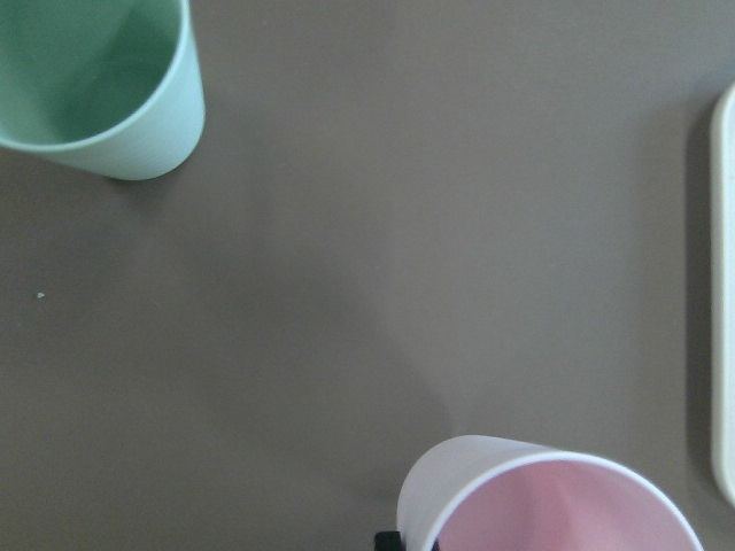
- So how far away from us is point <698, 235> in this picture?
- That's 259 mm.
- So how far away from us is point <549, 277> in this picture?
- That's 249 mm.
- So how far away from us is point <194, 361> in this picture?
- That's 229 mm.
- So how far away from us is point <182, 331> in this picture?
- That's 229 mm.
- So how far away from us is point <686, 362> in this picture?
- That's 255 mm.
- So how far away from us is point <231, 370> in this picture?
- That's 230 mm.
